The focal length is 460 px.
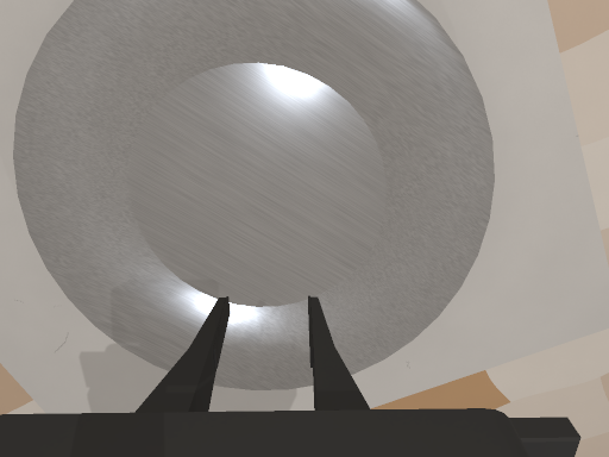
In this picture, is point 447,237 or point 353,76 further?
point 447,237

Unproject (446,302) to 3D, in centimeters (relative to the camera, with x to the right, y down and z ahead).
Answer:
(7.3, 3.8, 23.6)

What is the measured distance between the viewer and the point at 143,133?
0.215 meters

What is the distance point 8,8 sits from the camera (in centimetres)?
19.8

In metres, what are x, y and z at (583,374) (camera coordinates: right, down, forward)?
(0.166, 0.087, 0.275)

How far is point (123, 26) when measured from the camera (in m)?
0.188

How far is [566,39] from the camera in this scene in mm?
202

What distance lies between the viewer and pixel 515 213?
23.4cm

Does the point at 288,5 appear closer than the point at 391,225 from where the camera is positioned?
Yes

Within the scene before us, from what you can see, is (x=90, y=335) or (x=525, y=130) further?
(x=90, y=335)

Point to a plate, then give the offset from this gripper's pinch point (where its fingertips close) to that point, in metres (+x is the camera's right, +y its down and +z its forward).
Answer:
[255, 175], offset (-0.012, -0.050, 0.073)

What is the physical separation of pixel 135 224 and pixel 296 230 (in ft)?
0.268

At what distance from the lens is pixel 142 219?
233 mm

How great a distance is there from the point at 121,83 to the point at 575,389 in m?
0.302

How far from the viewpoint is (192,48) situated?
0.197 meters

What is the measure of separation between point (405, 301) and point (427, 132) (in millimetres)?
88

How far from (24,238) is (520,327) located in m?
0.275

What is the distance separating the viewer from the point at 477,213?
21.7 centimetres
